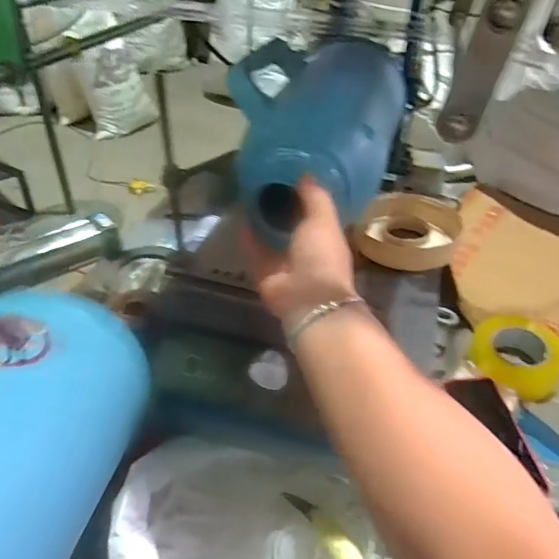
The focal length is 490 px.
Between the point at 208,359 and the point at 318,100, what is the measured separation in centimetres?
35.4

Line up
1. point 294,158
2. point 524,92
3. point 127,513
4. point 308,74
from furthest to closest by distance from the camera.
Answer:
1. point 524,92
2. point 127,513
3. point 308,74
4. point 294,158

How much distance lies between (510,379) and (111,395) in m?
0.594

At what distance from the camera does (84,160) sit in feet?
7.585

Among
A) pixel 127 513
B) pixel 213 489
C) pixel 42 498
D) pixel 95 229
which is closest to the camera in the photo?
pixel 42 498

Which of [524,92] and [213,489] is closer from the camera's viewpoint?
[213,489]

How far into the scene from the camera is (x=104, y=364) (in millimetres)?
325

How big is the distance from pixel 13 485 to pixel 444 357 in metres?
0.635

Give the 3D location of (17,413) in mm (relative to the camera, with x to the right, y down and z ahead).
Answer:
(-136, 70, 257)

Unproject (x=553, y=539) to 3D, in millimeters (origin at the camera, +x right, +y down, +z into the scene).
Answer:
(145, 138, 261)

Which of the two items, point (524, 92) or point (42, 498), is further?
point (524, 92)

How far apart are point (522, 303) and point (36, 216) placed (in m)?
1.940

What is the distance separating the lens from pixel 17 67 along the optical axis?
1.373 ft

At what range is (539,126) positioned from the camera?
108.6cm

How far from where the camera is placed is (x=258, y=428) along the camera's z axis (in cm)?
73.8

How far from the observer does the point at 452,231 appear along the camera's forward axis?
2.361 ft

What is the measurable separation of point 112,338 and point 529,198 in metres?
1.170

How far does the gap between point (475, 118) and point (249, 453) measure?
57.3 centimetres

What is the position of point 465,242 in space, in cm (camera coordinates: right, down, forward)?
(38.5, -7.7, 102.3)

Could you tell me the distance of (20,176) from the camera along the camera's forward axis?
81.17 inches

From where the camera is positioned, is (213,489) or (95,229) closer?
(213,489)

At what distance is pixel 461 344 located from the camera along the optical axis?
77.0 centimetres

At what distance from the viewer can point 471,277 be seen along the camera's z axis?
949 millimetres
